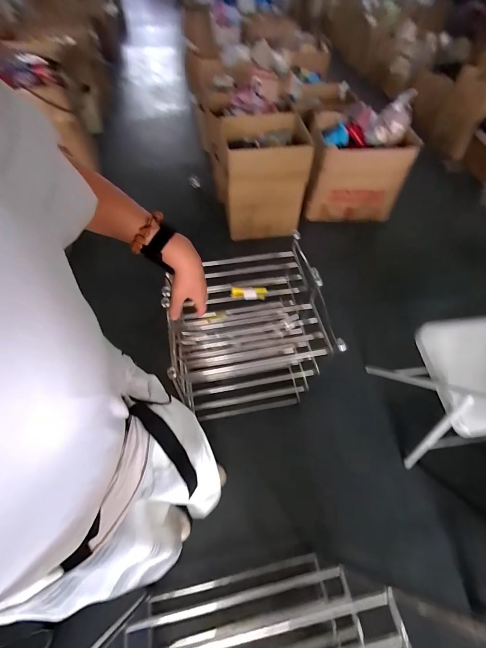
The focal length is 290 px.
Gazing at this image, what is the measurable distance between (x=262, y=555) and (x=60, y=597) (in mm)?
921

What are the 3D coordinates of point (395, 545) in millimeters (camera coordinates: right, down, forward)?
(569, 824, 1075)

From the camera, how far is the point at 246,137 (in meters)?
2.00

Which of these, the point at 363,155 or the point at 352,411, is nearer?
the point at 352,411

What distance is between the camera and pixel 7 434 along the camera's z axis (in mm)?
170

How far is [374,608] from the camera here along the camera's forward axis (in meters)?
0.57

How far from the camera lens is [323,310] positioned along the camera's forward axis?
100.8 centimetres

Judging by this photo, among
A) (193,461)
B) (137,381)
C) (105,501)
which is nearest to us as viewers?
(105,501)

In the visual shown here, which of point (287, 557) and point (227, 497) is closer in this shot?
point (287, 557)

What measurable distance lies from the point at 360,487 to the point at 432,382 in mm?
560

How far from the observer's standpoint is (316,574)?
0.81 meters

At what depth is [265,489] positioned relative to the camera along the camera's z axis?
1.29 meters

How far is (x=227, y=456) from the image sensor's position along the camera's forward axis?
135.6cm

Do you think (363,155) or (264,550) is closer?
(264,550)

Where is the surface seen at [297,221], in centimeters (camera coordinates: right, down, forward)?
(44.8, -85.0, 238.7)

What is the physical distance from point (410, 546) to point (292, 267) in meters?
1.13

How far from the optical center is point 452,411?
3.072 feet

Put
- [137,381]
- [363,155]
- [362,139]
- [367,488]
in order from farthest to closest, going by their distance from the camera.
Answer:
[362,139] > [363,155] > [367,488] > [137,381]

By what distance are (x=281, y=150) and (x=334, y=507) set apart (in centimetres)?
170.4

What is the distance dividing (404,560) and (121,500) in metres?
1.17

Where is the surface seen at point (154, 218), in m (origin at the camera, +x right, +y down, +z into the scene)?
(-0.131, -0.156, 0.428)

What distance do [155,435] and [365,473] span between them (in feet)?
3.76

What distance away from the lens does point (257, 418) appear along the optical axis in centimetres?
142.9
